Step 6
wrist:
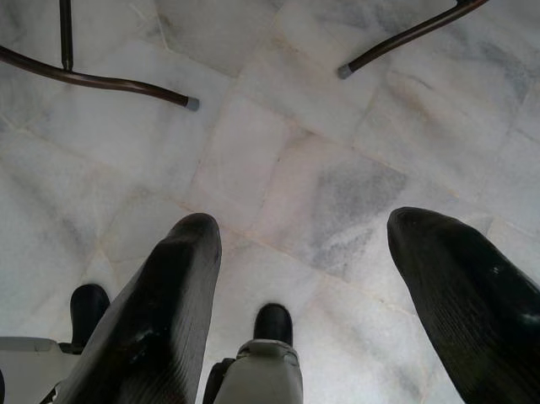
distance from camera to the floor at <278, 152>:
27 inches
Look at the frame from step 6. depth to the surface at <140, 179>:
27 inches
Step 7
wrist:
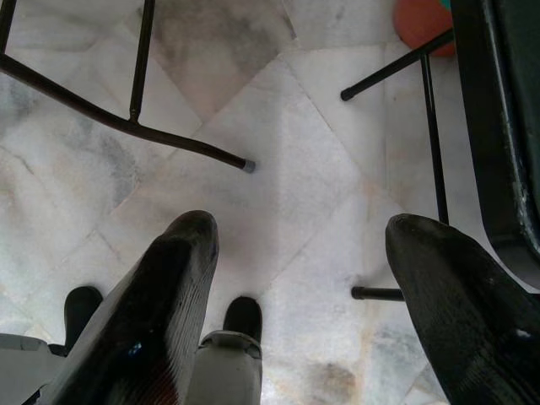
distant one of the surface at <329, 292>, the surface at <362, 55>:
the surface at <362, 55>
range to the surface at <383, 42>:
30 inches
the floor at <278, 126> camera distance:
28 inches
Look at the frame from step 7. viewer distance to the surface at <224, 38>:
30 inches
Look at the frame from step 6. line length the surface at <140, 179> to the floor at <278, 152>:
11 inches
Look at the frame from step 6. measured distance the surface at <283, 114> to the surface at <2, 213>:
24 inches
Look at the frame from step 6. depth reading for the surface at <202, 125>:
28 inches
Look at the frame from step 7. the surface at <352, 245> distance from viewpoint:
26 inches
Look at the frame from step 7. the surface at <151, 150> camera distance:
27 inches
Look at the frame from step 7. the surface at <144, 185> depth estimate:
27 inches
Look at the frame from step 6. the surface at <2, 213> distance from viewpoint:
26 inches
